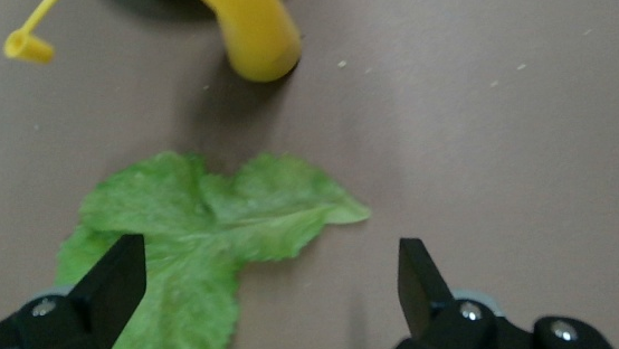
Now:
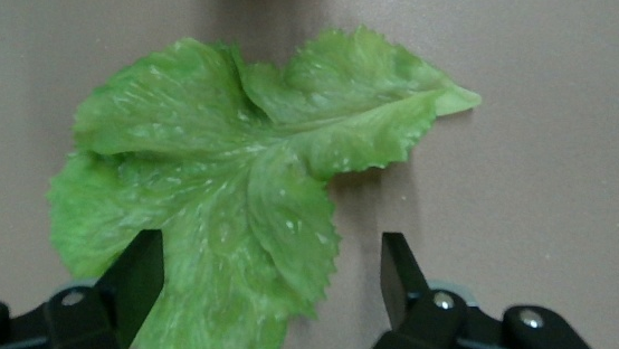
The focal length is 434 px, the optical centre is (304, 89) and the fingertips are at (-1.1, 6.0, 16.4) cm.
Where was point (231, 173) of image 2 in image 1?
[184, 253]
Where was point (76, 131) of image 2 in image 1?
[81, 212]
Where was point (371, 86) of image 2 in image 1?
[291, 197]
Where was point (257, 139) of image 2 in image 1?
[206, 228]
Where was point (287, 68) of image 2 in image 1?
[234, 178]
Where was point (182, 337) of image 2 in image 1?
out of view
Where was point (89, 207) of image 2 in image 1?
[83, 267]
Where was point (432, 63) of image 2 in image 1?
[340, 182]
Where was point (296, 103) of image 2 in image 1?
[236, 205]
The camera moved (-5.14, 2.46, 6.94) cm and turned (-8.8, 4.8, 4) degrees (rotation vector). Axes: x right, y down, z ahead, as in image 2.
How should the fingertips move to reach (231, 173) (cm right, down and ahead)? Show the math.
In image 1: (184, 253)
Lens distortion: small
With the camera's turn undone = (184, 253) rotated by (8.8, -4.8, -4) degrees = (160, 192)
Shift in x = 160 - 231 = -71 px
Pixels from centre = 160 - 304 = -144 px
Depth = (focal length * move right - pixels from centre * move ahead) / shift = (434 * (-5.14) - (-144) * 6.94) / (-71) = (-2230.76 - (-999.36)) / (-71) = -1231.4 / (-71) = 17.3 cm
Right of the camera = (x - centre x) * depth / focal length = (231 - 304) * 17.3 / 434 = -2.9 cm
Down from the camera = (y - centre y) * depth / focal length = (173 - 89) * 17.3 / 434 = 3.3 cm
From the fingertips = (right, down, depth) - fingertips = (-2.9, 3.3, 17.3) - (-1.1, 6.0, 16.4) = (-1.8, -2.7, 0.9) cm
Between the fingers? no
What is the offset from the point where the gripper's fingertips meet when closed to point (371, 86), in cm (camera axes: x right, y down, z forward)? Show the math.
In image 1: (291, 197)
Lens distortion: small
With the camera's turn undone = (291, 197) rotated by (8.8, -4.8, -4) degrees = (260, 131)
Shift in x = 260 - 371 = -111 px
Pixels from centre = 260 - 304 = -44 px
Depth = (focal length * move right - pixels from centre * move ahead) / shift = (434 * (-5.14) - (-44) * 6.94) / (-111) = (-2230.76 - (-305.36)) / (-111) = -1925.4 / (-111) = 17.3 cm
Right of the camera = (x - centre x) * depth / focal length = (371 - 304) * 17.3 / 434 = 2.7 cm
Down from the camera = (y - centre y) * depth / focal length = (86 - 89) * 17.3 / 434 = -0.1 cm
From the fingertips = (right, down, depth) - fingertips = (2.7, -0.1, 17.3) - (-1.1, 6.0, 16.4) = (3.8, -6.1, 0.9) cm
Between the fingers? no
